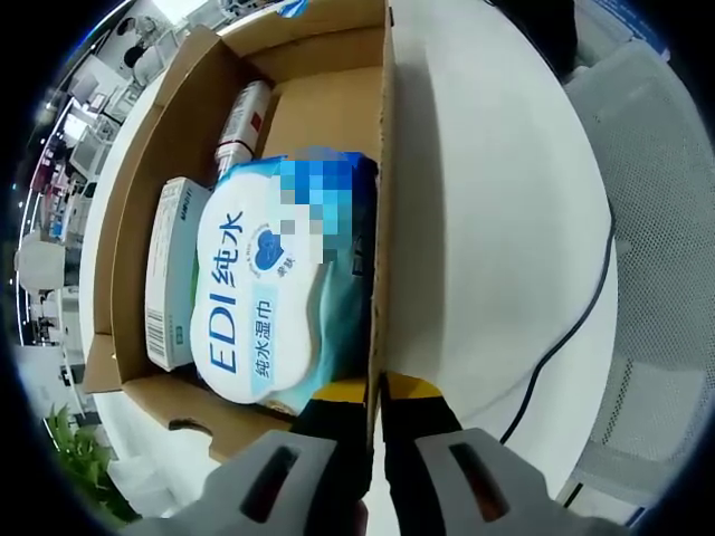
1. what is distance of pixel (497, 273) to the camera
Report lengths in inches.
5.2 inches
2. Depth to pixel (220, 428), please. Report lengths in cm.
7.4 centimetres
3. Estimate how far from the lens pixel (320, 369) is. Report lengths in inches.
3.5 inches
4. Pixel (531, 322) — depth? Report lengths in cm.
12.5 centimetres
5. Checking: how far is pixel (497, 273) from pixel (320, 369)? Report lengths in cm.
11.5 centimetres
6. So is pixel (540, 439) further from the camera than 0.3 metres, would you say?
No
